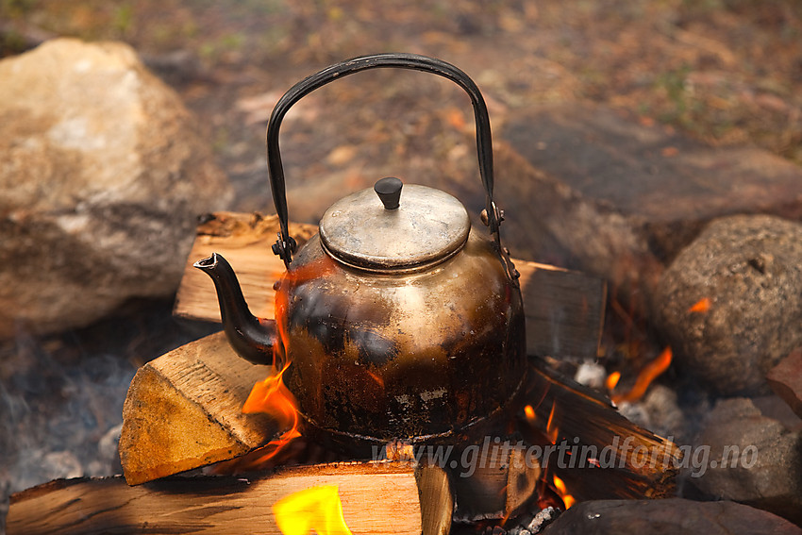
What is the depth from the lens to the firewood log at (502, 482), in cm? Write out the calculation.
Edge pixels: (453, 477), (539, 477)
Physical size across the view ~ 28.9 cm
Size in pixels = 539 - 453 = 86 px
Focal length ~ 640 px
Depth = focal length * physical size / size in pixels = 640 * 28.9 / 86 = 215.1 cm
